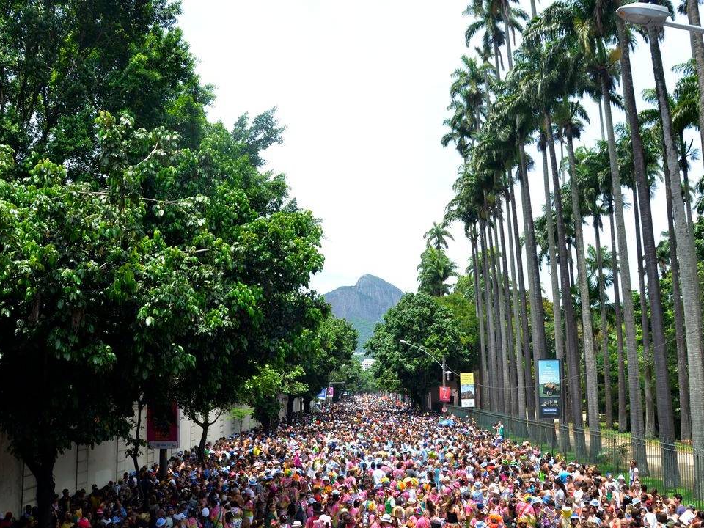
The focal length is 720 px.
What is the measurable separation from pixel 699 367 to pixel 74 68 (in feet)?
69.3

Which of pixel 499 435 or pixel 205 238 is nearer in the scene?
pixel 205 238

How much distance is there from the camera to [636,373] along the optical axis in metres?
29.8

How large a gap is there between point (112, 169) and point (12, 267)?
2296 mm

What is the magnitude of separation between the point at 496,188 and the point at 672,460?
33.5m

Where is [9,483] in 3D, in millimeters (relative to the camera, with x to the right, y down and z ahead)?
(-8710, 5592, 18270)

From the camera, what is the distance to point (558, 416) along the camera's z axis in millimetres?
32773

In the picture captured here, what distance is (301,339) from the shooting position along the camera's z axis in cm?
2076

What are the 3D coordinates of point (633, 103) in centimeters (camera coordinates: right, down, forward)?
(1008, -573, 2592)

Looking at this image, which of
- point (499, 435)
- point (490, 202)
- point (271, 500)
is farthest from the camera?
point (490, 202)

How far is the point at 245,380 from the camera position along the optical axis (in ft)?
75.2

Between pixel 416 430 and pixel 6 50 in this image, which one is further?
pixel 416 430

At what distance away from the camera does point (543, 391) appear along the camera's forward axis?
3308 cm

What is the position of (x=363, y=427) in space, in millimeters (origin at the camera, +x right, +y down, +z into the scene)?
(772, 11114, 49169)

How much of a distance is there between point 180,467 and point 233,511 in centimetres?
1102

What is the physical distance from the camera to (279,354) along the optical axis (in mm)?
19649

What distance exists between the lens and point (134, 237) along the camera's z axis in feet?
40.9

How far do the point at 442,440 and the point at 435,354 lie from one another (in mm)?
33861

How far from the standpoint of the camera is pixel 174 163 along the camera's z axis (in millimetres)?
20269

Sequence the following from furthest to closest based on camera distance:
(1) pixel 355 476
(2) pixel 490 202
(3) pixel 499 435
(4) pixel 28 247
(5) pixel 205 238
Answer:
(2) pixel 490 202
(3) pixel 499 435
(1) pixel 355 476
(5) pixel 205 238
(4) pixel 28 247

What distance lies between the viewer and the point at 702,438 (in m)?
21.9

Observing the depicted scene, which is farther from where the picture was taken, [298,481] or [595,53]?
[595,53]

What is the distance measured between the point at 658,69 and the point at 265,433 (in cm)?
3352
